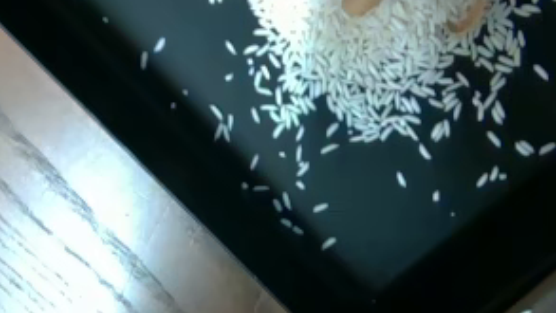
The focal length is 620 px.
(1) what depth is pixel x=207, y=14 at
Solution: Pixel x=207, y=14 sits about 0.226 m away.
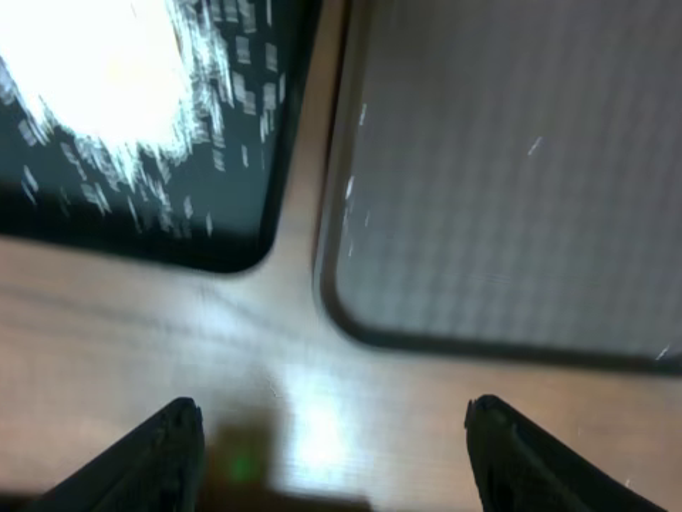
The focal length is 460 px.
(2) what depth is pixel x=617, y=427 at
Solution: Pixel x=617, y=427 sits about 0.338 m away.
